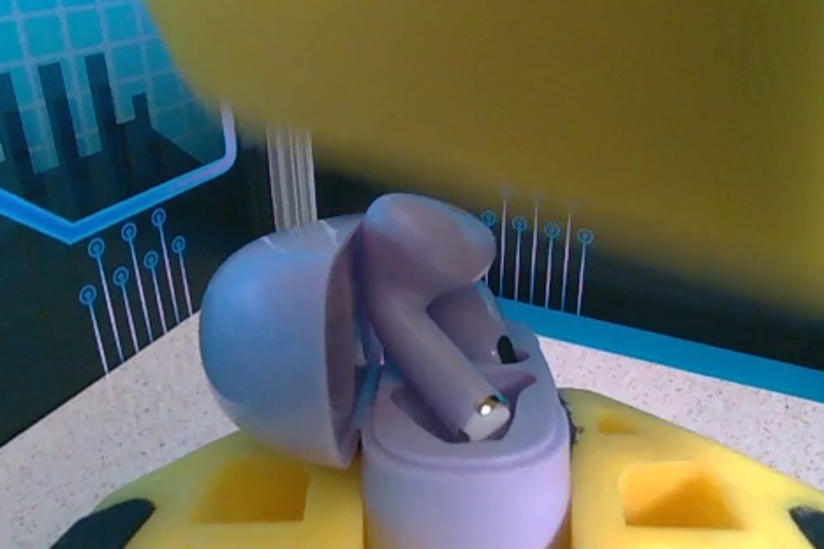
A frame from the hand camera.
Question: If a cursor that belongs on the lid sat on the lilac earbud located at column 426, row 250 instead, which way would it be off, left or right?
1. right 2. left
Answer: 1

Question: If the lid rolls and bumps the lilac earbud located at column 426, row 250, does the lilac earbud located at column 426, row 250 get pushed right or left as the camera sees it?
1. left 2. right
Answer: 2

